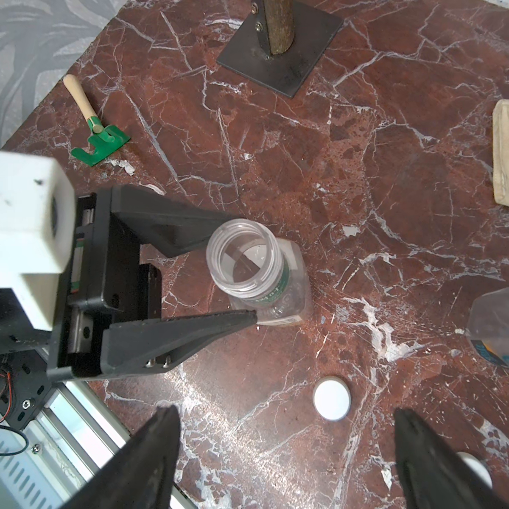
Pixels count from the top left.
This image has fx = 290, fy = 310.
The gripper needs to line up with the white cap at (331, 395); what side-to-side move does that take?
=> 4.9 cm to the right
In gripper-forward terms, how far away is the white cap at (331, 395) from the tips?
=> 15.0 cm
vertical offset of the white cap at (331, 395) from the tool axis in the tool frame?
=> 17.2 cm down
